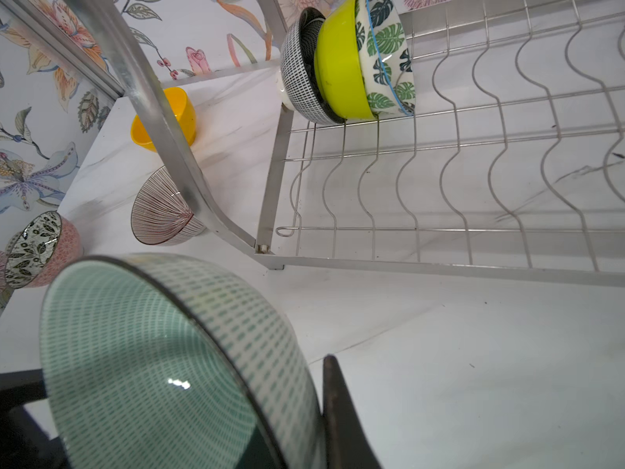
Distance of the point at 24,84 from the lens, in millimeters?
Maybe 493 mm.

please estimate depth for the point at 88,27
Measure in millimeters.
Close to 126 mm.

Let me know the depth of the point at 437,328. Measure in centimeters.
Estimated at 24.4 cm.

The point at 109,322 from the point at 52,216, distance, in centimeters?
Around 47.2 cm.

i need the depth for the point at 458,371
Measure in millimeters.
It's roughly 229 mm from the lens.

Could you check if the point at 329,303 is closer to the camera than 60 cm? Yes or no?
yes

